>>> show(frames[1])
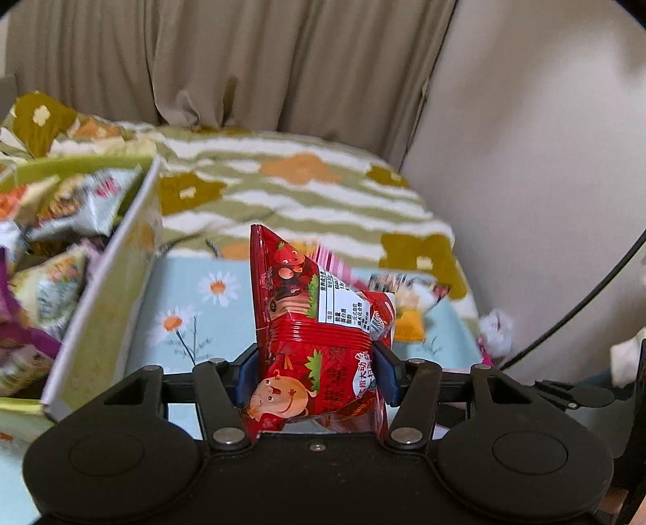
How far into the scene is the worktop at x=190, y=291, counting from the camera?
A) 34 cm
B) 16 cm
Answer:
A)
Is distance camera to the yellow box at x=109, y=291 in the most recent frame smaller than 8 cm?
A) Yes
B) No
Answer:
B)
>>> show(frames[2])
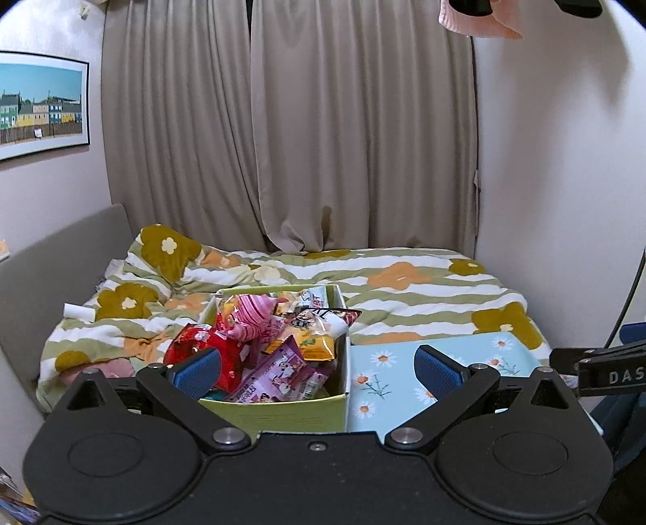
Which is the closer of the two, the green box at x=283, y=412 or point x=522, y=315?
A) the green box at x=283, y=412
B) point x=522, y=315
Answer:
A)
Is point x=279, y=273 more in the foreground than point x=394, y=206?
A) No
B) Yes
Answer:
B)
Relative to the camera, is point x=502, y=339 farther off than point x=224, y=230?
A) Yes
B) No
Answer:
B)
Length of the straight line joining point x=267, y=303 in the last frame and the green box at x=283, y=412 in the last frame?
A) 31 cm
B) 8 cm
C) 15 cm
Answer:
C)
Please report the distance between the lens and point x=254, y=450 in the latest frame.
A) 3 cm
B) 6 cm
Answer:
B)
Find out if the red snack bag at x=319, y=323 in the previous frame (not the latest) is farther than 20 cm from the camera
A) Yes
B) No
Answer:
B)
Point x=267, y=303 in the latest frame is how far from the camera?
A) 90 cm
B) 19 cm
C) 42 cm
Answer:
C)
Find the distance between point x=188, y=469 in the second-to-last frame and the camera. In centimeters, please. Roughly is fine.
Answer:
5 cm
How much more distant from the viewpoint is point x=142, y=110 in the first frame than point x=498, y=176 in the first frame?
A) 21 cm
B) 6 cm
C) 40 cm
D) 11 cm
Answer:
A)
